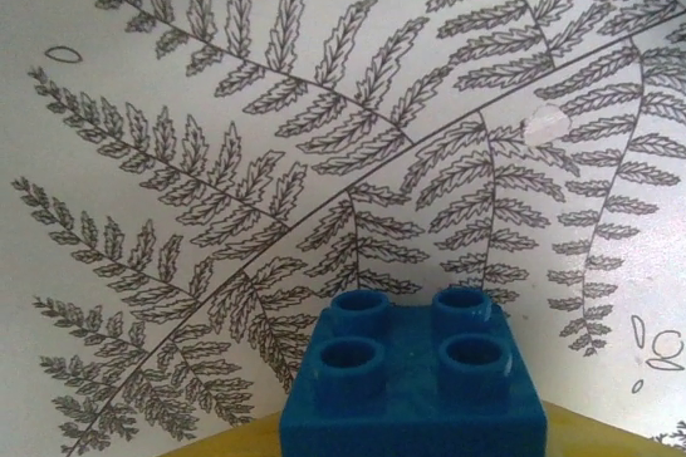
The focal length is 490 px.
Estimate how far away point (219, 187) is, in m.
0.080
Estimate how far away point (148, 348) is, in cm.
8.8
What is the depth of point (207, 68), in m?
0.074
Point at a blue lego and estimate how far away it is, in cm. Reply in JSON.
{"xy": [415, 421], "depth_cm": 5.8}
